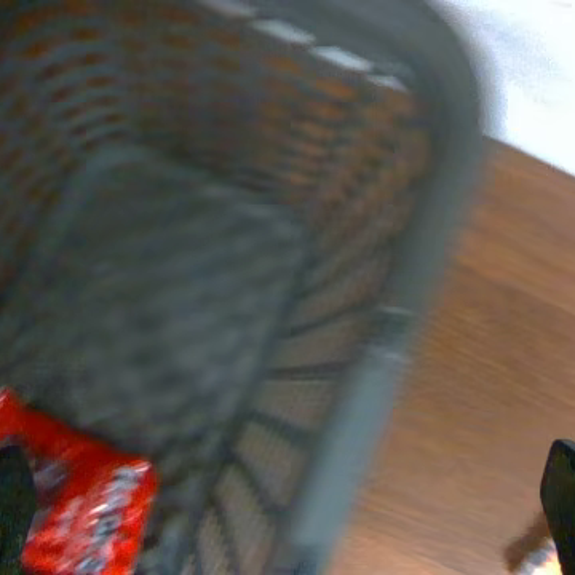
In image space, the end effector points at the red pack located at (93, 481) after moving down.
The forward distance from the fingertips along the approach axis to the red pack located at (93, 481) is 21.5 cm.
